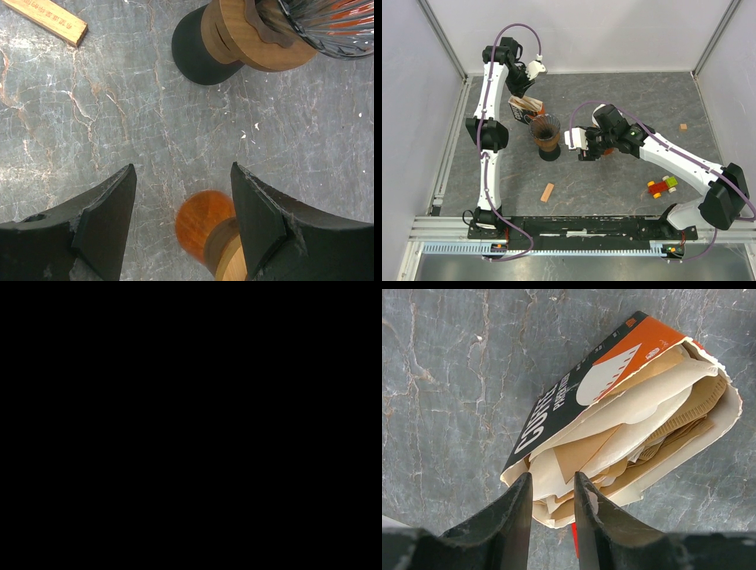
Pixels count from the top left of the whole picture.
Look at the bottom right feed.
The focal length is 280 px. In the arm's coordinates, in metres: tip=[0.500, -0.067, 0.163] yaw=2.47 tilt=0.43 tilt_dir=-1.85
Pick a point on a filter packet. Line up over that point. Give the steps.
Filter packet: pixel (618, 416)
Going straight down, the gripper lands at: (556, 461)
Offset right in the picture: about 0.033 m
Offset up in the picture: about 0.029 m
Picture right, in the arm's axes = (cos(yaw), sin(yaw)) = (cos(2.47), sin(2.47)) = (-0.783, 0.622)
Picture up, in the arm's axes = (-sin(yaw), cos(yaw)) = (-0.622, -0.783)
Move = offset right * picture right + offset up * picture up = 0.033 * (-0.783, 0.622) + 0.029 * (-0.622, -0.783) = (-0.044, -0.002) m
Goal = tip + move = (0.500, -0.067) + (-0.044, -0.002) = (0.456, -0.069) m
Distance to move = sqrt((-0.044)^2 + (-0.002)^2) = 0.044 m
Lined up to begin with (within 0.02 m)? 0.044 >= 0.02, so no
